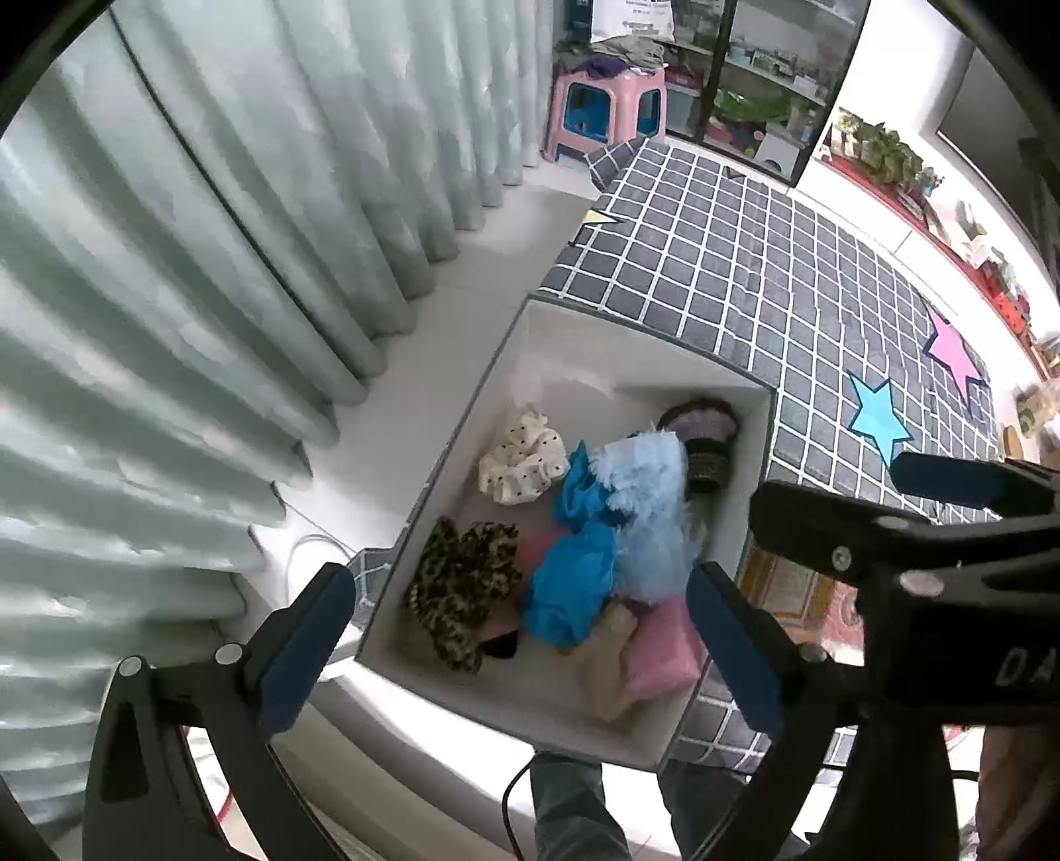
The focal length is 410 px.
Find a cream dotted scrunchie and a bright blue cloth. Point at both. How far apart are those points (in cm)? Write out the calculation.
Cream dotted scrunchie: at (523, 464), depth: about 27.8 cm
Bright blue cloth: at (569, 582), depth: about 23.5 cm
Offset in the image plane: about 7.5 cm
Depth offset = 27.8 - 23.5 = 4.3 cm
Straight-line distance = sqrt(offset in the image plane^2 + depth offset^2) = sqrt(7.5^2 + 4.3^2) = 8.6 cm
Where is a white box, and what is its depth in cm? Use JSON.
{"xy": [582, 338], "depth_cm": 31.2}
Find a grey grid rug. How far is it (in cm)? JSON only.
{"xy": [761, 265], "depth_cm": 40.9}
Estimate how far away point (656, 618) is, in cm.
25.3
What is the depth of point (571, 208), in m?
1.180
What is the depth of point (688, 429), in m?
0.298
